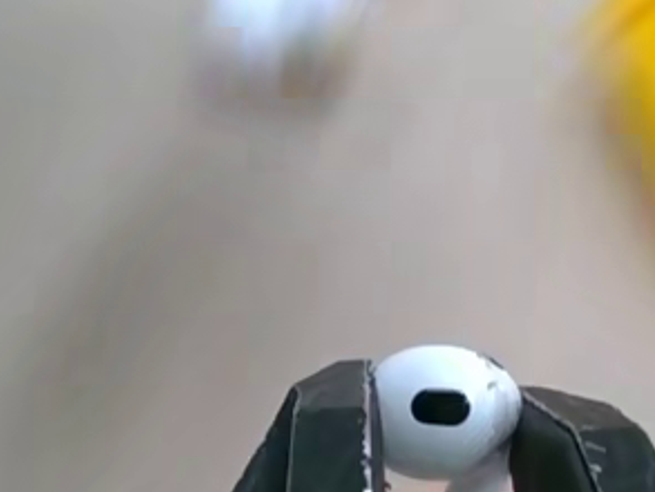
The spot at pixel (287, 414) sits 8 cm from the camera.
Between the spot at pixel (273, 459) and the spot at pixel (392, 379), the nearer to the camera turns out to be the spot at pixel (273, 459).
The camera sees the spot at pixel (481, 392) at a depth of 9 cm.
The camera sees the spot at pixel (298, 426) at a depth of 8 cm.
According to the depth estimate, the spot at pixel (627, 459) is 7 cm from the camera.
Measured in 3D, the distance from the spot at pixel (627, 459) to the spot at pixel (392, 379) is 3 cm.
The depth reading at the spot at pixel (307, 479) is 7 cm.
